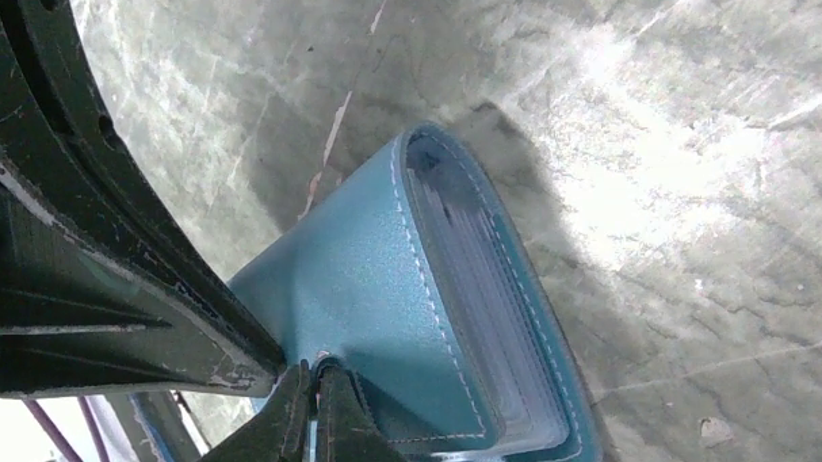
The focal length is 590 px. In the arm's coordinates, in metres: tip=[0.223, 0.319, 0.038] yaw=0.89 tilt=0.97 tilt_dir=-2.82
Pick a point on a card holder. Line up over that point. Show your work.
Card holder: pixel (396, 294)
Going straight down, the gripper lands at: (408, 343)
Offset right in the image ≈ 0.019 m, after correcting for the viewing angle (in raw pixels, the point is left of the landing spot)
Offset up in the image ≈ 0.027 m
Image right, in the arm's axes = (cos(yaw), sin(yaw)) = (cos(0.89), sin(0.89)) = (0.629, 0.777)
Image up, in the arm's axes = (-sin(yaw), cos(yaw)) = (-0.777, 0.629)
Move = offset right * image right + offset up * image up = 0.019 * (0.629, 0.777) + 0.027 * (-0.777, 0.629) = (-0.009, 0.032) m
Target = tip + move = (0.223, 0.319) + (-0.009, 0.032) = (0.214, 0.351) m
Distance to move = sqrt((-0.009)^2 + 0.032^2) = 0.033 m
Already lined up (within 0.02 m)? 0.033 >= 0.02, so no
